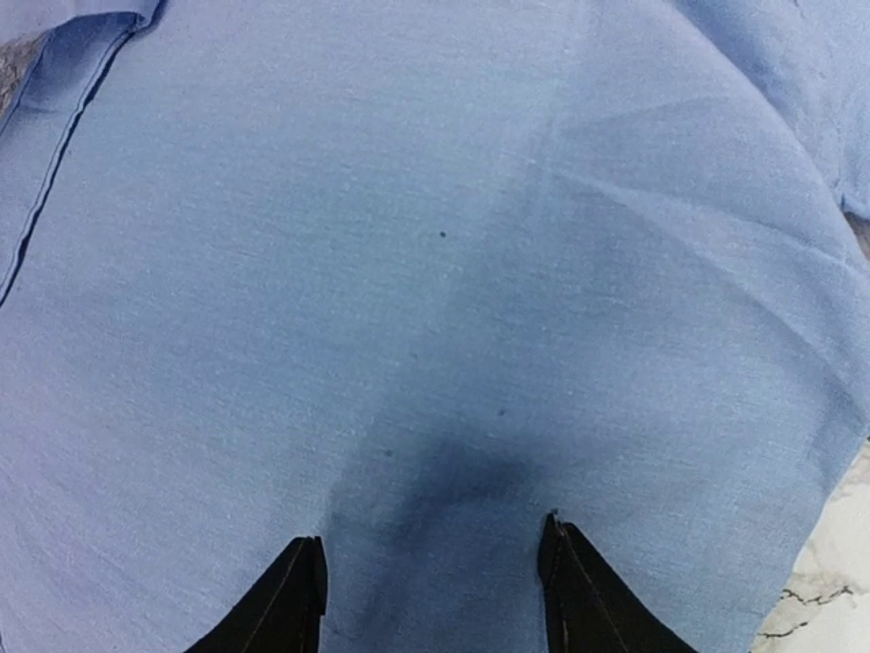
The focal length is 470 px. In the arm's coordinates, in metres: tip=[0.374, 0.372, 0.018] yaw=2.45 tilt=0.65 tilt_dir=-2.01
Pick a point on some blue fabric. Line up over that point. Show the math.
Blue fabric: at (397, 279)
Where the gripper would land: (433, 551)
Error right in the picture: about -0.008 m
Error up in the picture: about 0.065 m
Picture right, in the arm's axes = (cos(yaw), sin(yaw)) = (cos(2.45), sin(2.45)) = (-0.770, 0.638)
Picture up, in the arm's axes = (-sin(yaw), cos(yaw)) = (-0.638, -0.770)
Move = error right * picture right + error up * picture up = -0.008 * (-0.770, 0.638) + 0.065 * (-0.638, -0.770) = (-0.035, -0.055) m
New position = tip + move = (0.374, 0.372) + (-0.035, -0.055) = (0.339, 0.317) m
Length of the move = sqrt((-0.035)^2 + (-0.055)^2) = 0.065 m
Already lined up (within 0.02 m)? 0.065 >= 0.02, so no
